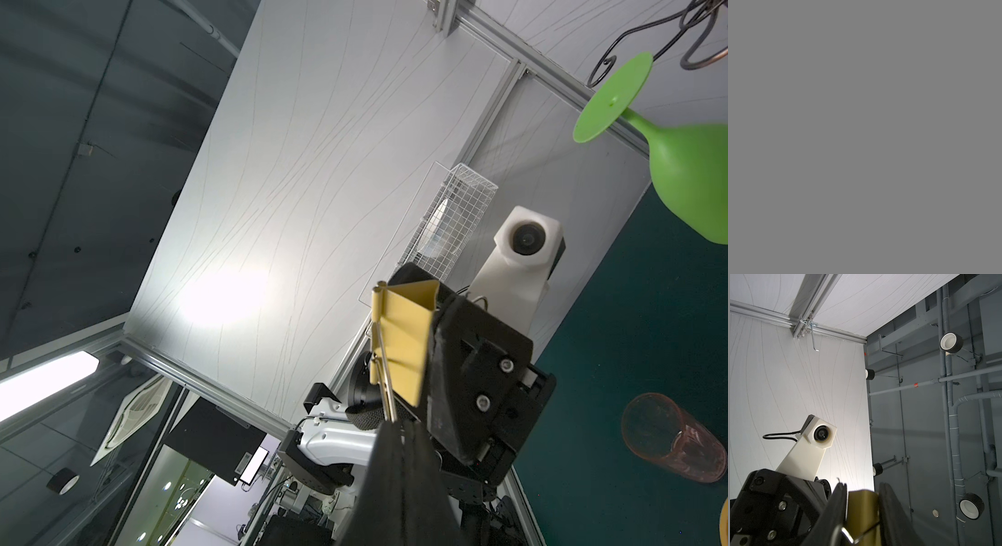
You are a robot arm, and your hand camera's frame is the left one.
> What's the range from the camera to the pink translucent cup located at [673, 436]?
About 30.3 centimetres.
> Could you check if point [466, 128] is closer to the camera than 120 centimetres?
Yep.
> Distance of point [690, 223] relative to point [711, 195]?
About 2.8 centimetres.
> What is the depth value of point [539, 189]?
About 64.9 centimetres.
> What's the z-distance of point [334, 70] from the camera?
About 66.2 centimetres.
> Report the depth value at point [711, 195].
About 22.5 centimetres.
